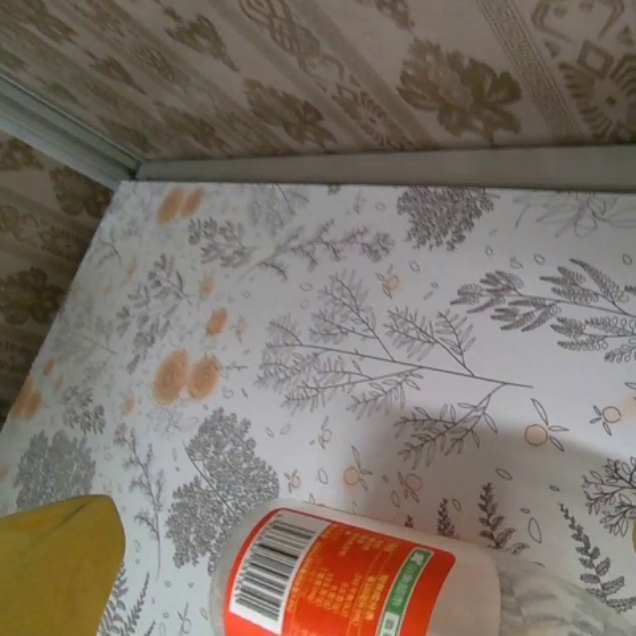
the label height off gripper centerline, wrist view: 69 millimetres down.
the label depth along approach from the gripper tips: 42 millimetres.
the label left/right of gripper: Left.
